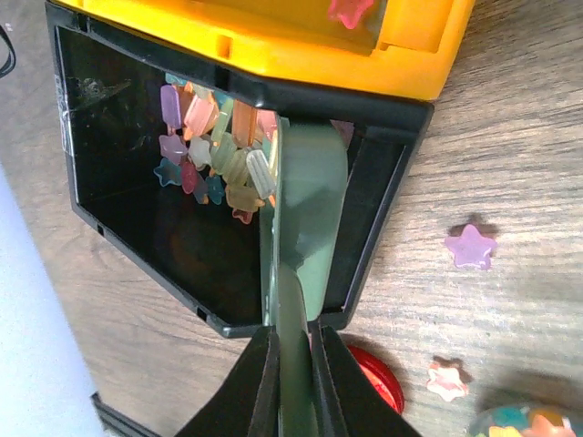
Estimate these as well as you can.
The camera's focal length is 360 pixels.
Prompt: which is deeper the spot at (326, 133) or the spot at (375, 370)
Response: The spot at (375, 370).

Prompt: Need the farther of the spot at (202, 218) and the spot at (301, 296) from the camera.
Response: The spot at (202, 218).

Prompt: How do the spot at (28, 325) and the spot at (158, 259) compare, which is closer to the camera?
Response: The spot at (158, 259).

Prompt: The spot at (153, 32) — depth?
Response: 0.131 m.

Prompt: how far apart the spot at (326, 133) and the spot at (202, 218)
Response: 0.141 m.

